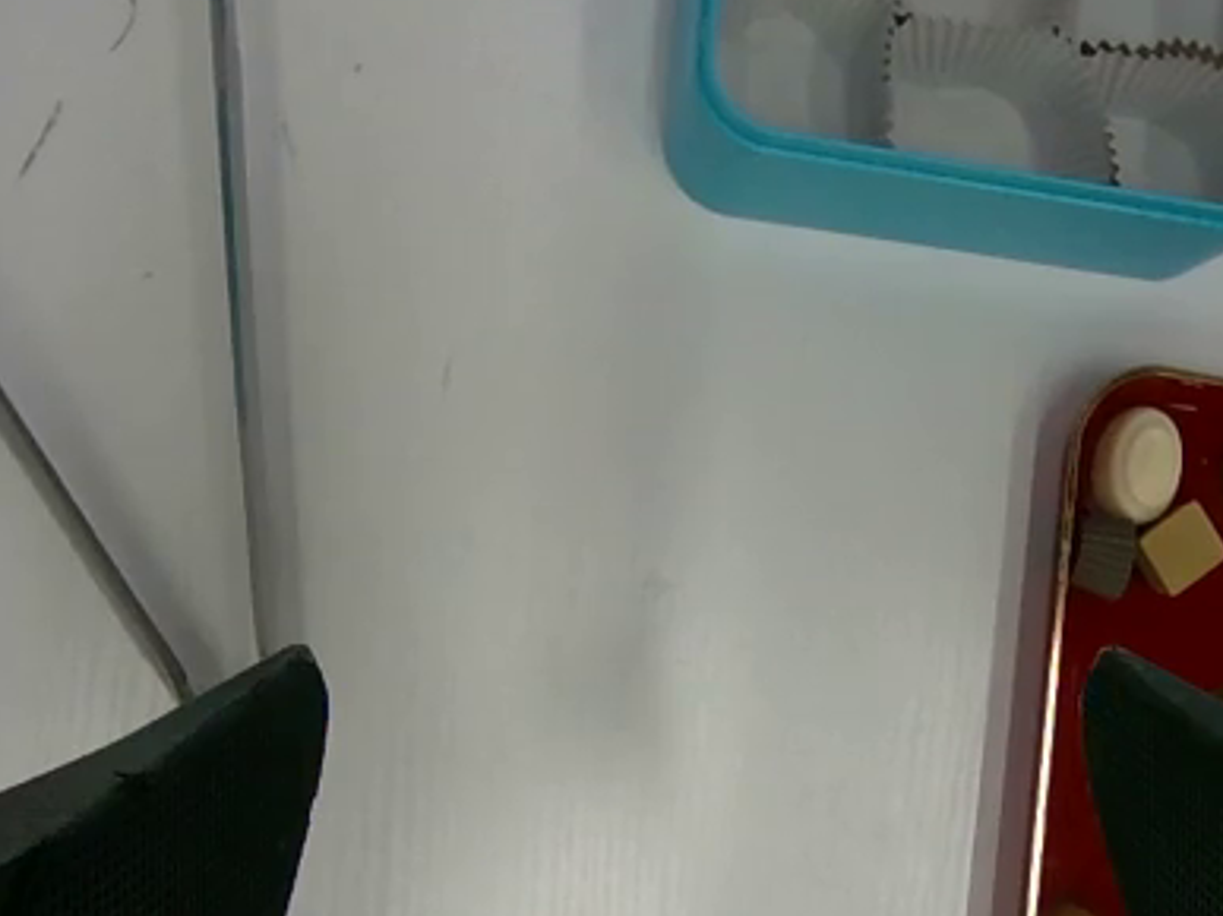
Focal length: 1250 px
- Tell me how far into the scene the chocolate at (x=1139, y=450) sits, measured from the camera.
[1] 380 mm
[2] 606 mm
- 1
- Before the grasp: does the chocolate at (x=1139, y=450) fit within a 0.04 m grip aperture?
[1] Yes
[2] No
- 1
